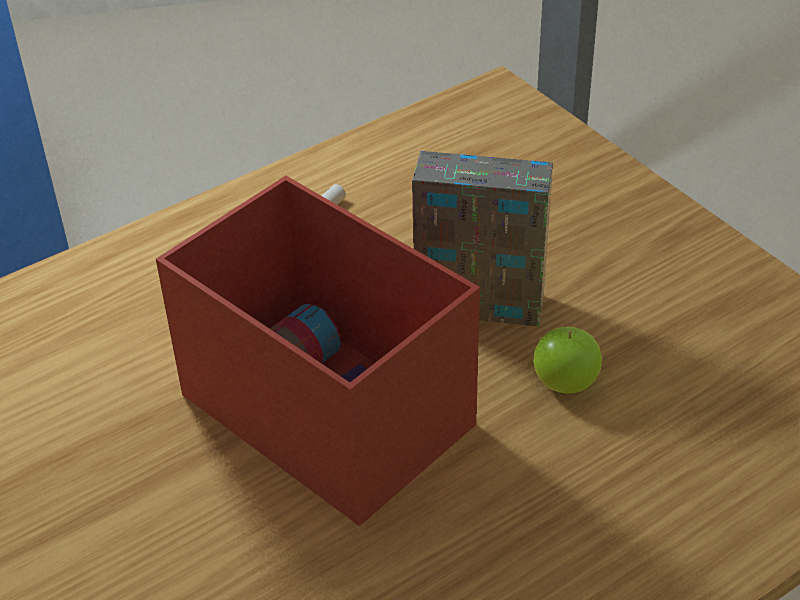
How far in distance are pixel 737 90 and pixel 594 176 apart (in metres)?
1.808

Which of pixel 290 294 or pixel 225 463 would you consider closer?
pixel 225 463

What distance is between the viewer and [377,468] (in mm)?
1428

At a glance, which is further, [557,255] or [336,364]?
[557,255]

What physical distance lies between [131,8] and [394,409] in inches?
111.91

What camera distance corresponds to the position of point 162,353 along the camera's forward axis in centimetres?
166.4

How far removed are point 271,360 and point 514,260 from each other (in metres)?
0.370

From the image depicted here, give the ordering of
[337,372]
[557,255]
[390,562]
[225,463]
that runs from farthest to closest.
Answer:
[557,255], [337,372], [225,463], [390,562]

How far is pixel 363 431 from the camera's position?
1.368m

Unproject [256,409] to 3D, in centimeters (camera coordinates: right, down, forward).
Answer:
(-16.1, 12.3, 148.5)

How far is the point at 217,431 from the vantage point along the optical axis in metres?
1.566

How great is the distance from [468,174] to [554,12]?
1.435 metres

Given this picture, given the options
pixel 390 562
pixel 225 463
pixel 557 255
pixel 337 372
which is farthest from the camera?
pixel 557 255

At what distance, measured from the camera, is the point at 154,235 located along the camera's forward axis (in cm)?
183.5

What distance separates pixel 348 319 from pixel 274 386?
229mm

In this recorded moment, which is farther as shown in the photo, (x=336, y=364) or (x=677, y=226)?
(x=677, y=226)

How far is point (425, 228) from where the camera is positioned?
160.6cm

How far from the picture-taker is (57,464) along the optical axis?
153.4 cm

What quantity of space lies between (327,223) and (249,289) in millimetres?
137

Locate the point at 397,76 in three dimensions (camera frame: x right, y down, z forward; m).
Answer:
(-0.007, -0.617, 3.648)

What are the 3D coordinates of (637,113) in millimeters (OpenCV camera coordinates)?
(628, -493, 3494)

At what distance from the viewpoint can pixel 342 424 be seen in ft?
4.462

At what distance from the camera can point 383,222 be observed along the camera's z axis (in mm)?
1845
